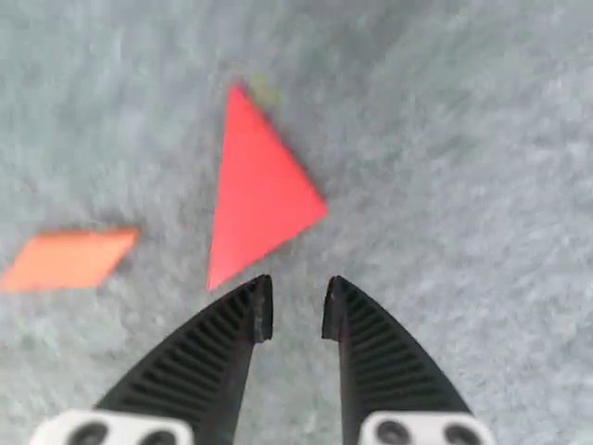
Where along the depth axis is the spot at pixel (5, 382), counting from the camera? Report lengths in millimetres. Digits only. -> 230
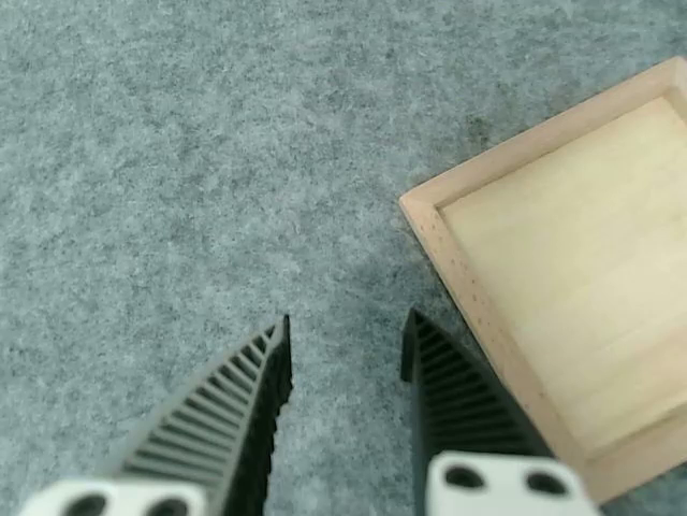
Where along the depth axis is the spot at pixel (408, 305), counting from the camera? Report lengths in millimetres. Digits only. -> 180
